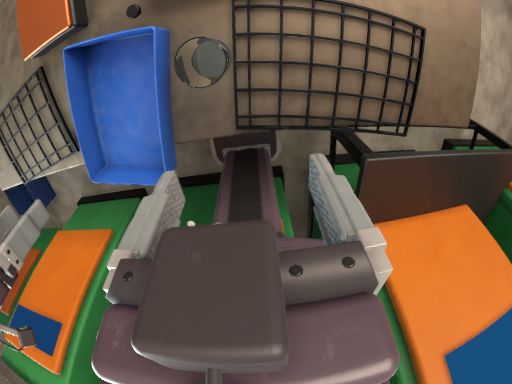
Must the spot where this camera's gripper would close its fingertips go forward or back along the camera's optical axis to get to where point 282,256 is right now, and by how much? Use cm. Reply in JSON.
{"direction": "back", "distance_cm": 8.6}

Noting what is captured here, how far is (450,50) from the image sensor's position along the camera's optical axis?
35.9cm

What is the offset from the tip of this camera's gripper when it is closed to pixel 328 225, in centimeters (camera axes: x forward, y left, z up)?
(-4.1, -4.9, -2.8)

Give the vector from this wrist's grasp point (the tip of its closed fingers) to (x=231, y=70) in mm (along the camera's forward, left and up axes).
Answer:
(277, 45, 257)

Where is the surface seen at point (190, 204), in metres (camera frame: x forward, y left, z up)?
(1.356, 0.413, -0.079)

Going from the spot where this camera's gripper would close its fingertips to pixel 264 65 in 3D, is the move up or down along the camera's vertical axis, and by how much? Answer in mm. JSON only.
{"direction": "up", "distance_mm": 266}

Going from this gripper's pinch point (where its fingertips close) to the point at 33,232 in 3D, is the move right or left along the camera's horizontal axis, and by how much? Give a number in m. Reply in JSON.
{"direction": "left", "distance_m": 0.238}

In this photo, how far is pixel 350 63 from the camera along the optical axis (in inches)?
16.62

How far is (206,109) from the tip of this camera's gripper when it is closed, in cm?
39.2

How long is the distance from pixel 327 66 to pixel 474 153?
95.4cm

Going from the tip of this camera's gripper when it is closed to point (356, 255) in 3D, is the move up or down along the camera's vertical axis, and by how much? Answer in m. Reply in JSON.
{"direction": "down", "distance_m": 0.031}

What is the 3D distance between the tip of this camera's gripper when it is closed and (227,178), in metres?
0.834

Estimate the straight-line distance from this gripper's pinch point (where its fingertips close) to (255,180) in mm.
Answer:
787

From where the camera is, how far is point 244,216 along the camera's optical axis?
77.2cm

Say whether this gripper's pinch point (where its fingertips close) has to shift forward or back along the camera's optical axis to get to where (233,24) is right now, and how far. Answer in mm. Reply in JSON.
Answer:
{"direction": "forward", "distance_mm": 205}

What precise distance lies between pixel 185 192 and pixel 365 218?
1476mm

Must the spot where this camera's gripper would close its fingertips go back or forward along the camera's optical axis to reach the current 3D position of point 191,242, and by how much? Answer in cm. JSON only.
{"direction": "back", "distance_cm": 10.6}

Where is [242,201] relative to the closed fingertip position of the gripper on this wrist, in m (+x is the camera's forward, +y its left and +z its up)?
(0.682, 0.042, -0.046)

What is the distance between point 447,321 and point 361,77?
856 millimetres

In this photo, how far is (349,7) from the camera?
13.35 inches
